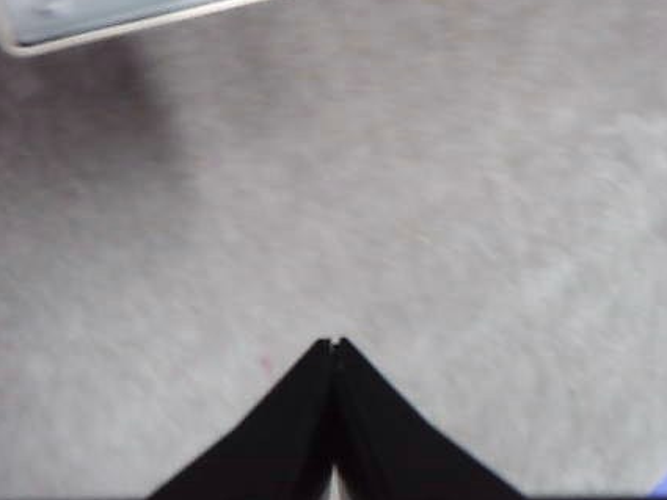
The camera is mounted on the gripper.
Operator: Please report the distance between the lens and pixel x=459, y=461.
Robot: Maybe 88 millimetres.
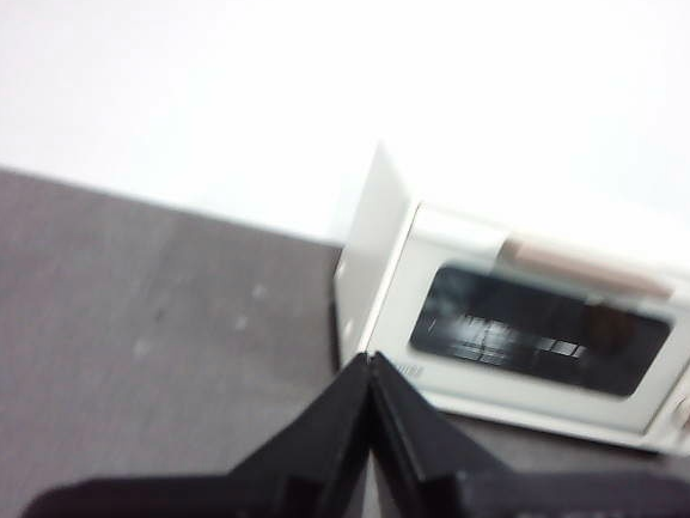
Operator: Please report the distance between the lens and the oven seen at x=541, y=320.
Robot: Maybe 452 millimetres.
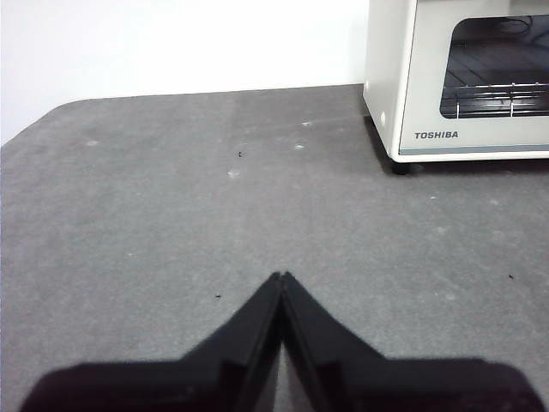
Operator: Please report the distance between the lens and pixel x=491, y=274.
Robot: Maybe 294 millimetres.
